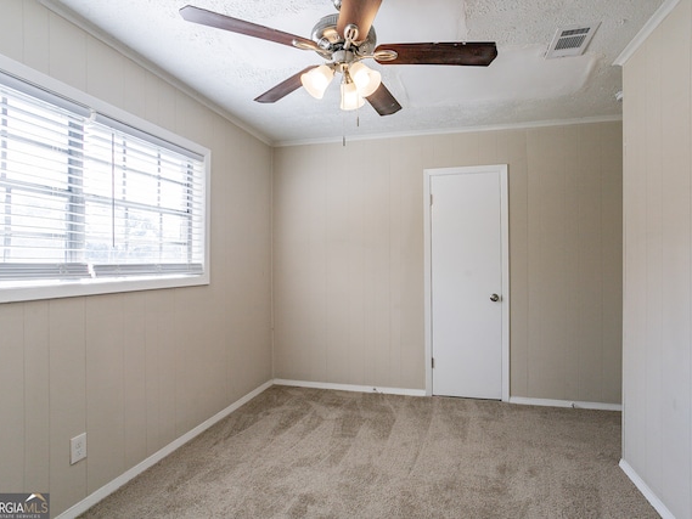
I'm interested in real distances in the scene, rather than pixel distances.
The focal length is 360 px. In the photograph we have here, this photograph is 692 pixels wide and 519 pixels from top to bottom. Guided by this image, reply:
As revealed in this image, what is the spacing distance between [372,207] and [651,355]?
2453 millimetres

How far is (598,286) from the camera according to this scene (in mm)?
3068

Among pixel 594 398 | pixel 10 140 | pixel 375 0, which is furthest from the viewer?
pixel 594 398

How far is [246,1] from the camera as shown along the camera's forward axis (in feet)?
5.75

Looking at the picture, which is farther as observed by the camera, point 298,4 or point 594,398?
point 594,398

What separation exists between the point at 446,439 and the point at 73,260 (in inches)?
102

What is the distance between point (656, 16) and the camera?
1751 mm

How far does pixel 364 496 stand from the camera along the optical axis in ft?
6.51

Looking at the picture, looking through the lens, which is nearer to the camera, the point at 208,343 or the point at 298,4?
the point at 298,4

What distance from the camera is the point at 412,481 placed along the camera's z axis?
2.10m

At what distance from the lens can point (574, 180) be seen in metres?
3.12

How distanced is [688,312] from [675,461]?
736 mm

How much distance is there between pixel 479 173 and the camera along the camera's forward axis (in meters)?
3.33

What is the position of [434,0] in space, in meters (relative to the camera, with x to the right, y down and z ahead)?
(0.42, -1.23, 1.70)

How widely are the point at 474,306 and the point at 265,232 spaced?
2199 mm

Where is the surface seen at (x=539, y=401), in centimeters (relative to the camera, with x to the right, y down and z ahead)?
(174, 128, 319)

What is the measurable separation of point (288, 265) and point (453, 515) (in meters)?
2.66

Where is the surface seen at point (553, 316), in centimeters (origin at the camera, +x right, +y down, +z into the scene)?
(186, 51, 316)

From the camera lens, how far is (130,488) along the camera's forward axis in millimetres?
2104

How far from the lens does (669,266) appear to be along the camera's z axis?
1712mm

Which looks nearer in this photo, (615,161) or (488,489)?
(488,489)

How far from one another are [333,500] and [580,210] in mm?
2970

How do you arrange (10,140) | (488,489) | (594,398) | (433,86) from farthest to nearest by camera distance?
(594,398)
(433,86)
(488,489)
(10,140)
